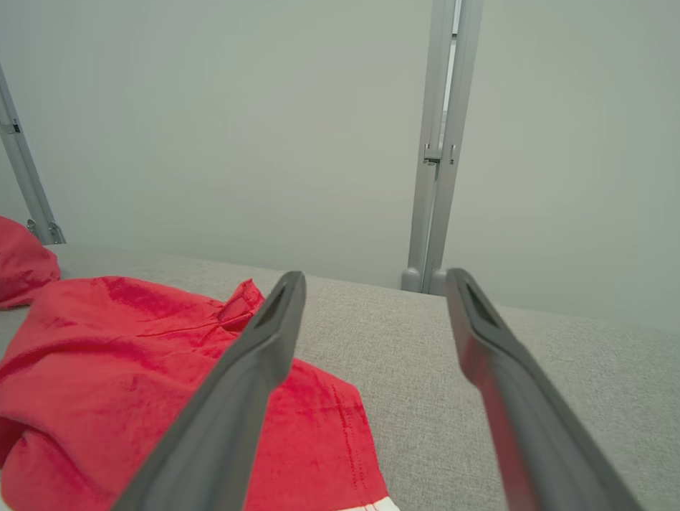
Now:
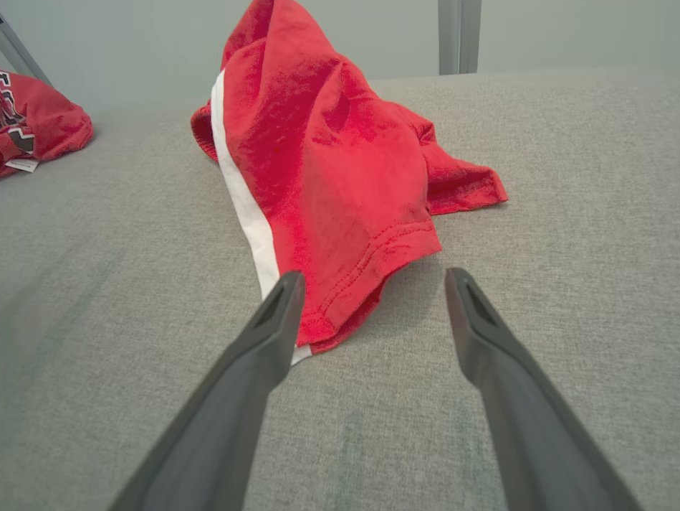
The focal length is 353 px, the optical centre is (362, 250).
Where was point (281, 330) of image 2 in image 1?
on the gripper
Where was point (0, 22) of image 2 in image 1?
[17, 131]
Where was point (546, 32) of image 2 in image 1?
[501, 253]
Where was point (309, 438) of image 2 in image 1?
out of view
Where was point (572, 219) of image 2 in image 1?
out of view
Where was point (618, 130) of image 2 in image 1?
hidden
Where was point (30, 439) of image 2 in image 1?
out of view
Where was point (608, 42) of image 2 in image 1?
[553, 271]
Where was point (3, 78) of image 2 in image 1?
out of view
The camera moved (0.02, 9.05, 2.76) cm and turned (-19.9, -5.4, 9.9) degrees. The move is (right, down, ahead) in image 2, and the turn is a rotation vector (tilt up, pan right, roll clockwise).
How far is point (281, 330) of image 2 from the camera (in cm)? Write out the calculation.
In image 1: it moves with the camera, so can't triangulate
Depth by eye ≈ 8.7 cm
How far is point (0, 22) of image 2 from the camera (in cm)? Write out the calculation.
In image 1: (17, 131)
Lens distortion: too large to triangulate
Depth by eye ≈ 71.0 cm
